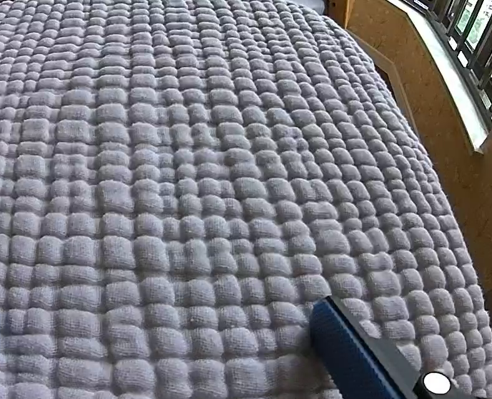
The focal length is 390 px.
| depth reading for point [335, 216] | 129 millimeters |
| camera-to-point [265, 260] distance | 114 millimeters |
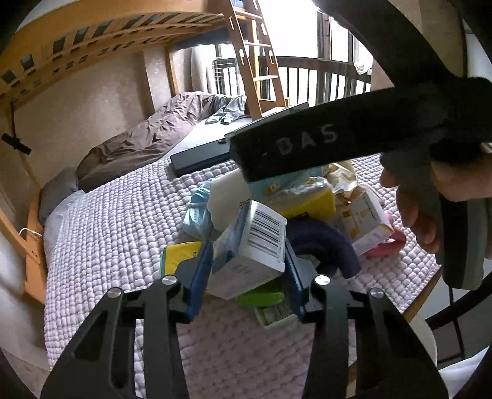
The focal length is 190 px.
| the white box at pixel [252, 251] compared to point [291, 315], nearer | the white box at pixel [252, 251] |
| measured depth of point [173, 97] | 1991 millimeters |
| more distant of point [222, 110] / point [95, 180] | point [222, 110] |
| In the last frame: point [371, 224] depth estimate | 129 millimeters |
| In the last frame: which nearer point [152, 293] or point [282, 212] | point [152, 293] |
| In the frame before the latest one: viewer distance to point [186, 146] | 134 millimeters |
